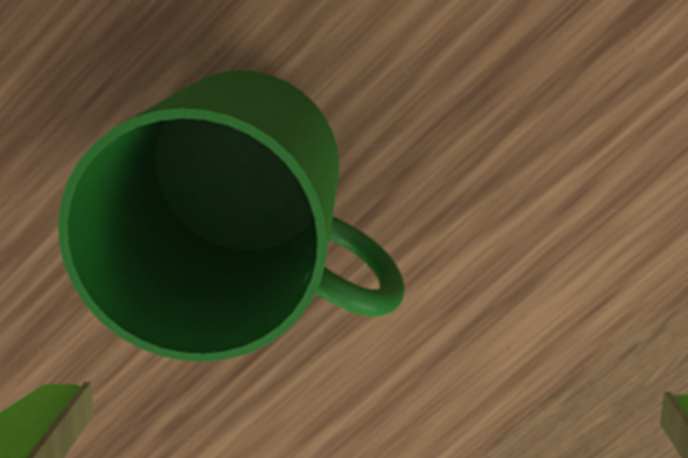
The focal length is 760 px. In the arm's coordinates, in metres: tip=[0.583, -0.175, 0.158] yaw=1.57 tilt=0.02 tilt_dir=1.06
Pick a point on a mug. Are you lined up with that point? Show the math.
Mug: pixel (215, 221)
Where the gripper would land: (372, 139)
Offset right in the image ≈ -0.071 m
Offset up in the image ≈ -0.038 m
Image right, in the arm's axes = (cos(yaw), sin(yaw)) = (cos(1.57), sin(1.57)) = (0.001, 1.000)
Image up, in the arm's axes = (-sin(yaw), cos(yaw)) = (-1.000, 0.001)
Move = offset right * image right + offset up * image up = -0.071 * (0.001, 1.000) + (-0.038) * (-1.000, 0.001) = (0.038, -0.071) m
New position = tip + move = (0.583, -0.175) + (0.038, -0.071) = (0.621, -0.246) m
Distance to move = sqrt(0.038^2 + (-0.071)^2) = 0.081 m
Lined up (within 0.02 m)? 0.081 >= 0.02, so no
